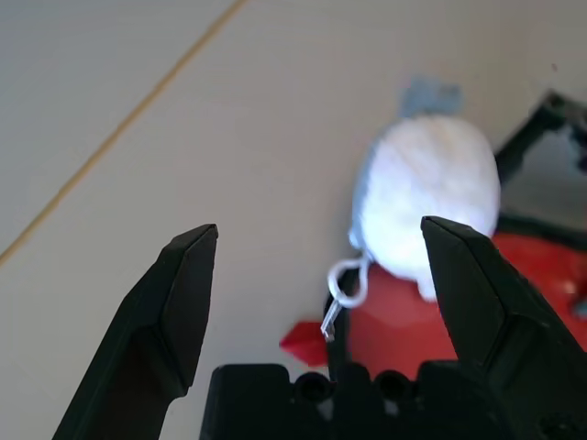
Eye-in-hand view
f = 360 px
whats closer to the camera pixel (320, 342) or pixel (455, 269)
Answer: Pixel (455, 269)
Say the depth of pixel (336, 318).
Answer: 0.204 meters
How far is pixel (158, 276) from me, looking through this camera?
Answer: 0.087 meters
